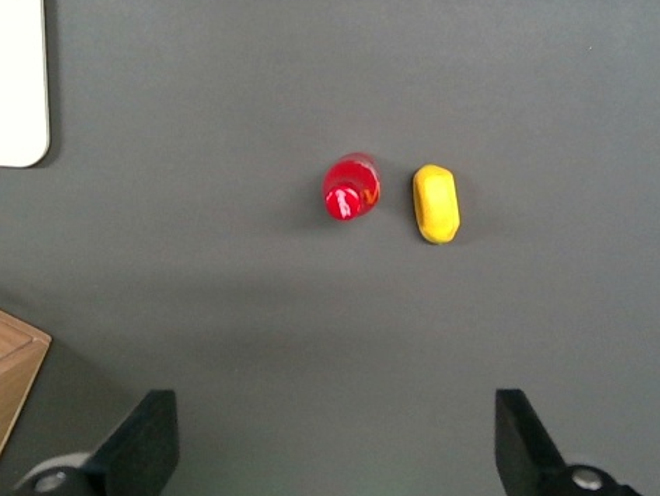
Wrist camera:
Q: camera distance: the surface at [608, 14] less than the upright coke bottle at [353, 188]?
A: no
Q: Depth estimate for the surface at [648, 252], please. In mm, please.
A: 574 mm
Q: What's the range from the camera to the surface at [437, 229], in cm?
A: 54.6 cm
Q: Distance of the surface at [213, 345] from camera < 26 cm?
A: no
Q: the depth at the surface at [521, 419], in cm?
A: 12.0 cm
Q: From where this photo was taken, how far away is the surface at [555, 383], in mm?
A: 620 mm
